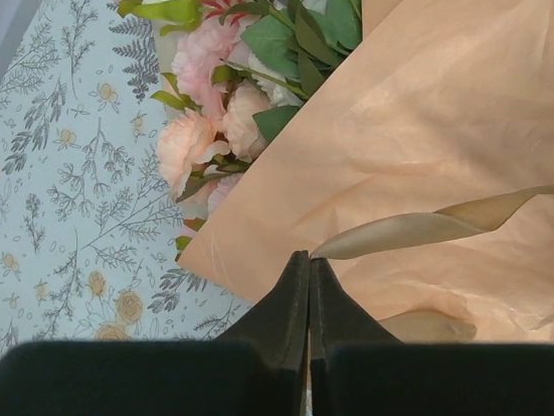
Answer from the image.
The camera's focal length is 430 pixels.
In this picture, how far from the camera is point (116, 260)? 38.5 centimetres
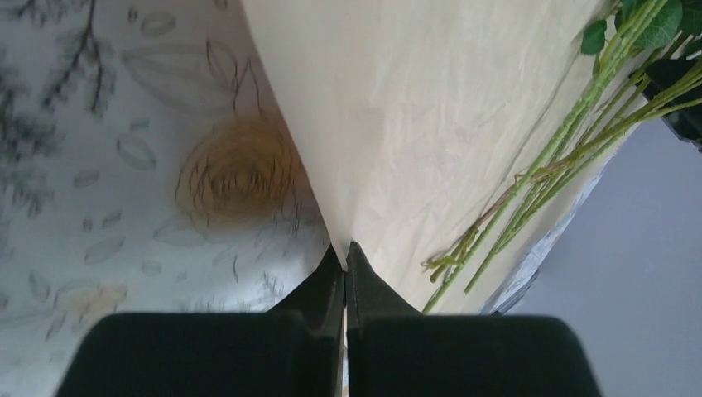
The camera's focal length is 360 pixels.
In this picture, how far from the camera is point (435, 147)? 17.8 centimetres
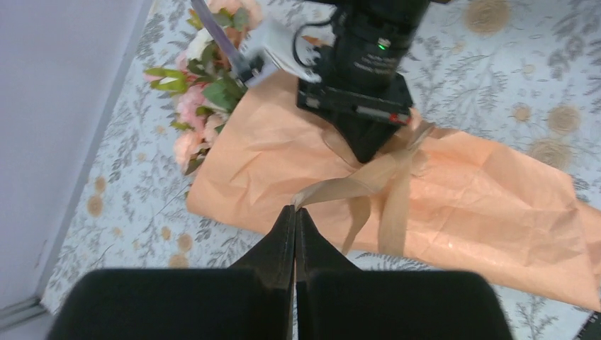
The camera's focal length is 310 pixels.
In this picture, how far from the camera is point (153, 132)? 49.0 centimetres
